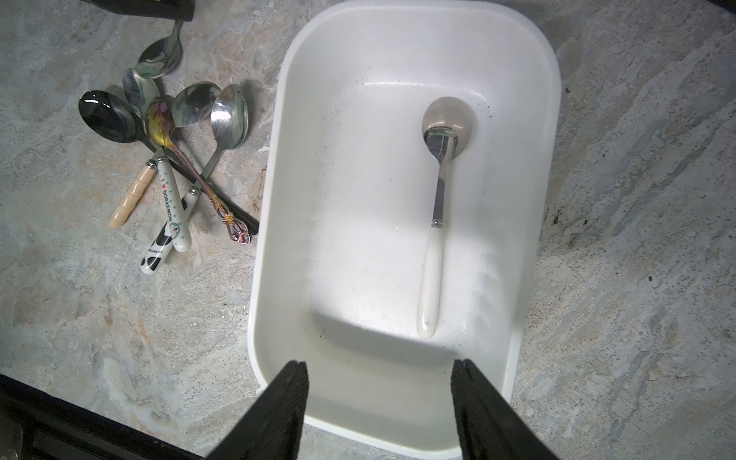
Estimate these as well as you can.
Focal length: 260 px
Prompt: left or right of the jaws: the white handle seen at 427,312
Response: For the white handle seen at 427,312, it's right.

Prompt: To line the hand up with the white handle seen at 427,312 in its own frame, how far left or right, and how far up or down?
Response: The gripper should go 42 millimetres right and 58 millimetres down.

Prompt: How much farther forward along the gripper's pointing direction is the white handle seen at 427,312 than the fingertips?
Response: Still 91 millimetres.

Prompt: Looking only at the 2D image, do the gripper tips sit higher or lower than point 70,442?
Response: In the 2D image, the gripper tips appear higher than point 70,442.

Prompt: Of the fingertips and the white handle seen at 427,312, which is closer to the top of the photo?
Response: The white handle seen at 427,312 is closer to the top edge than the fingertips.

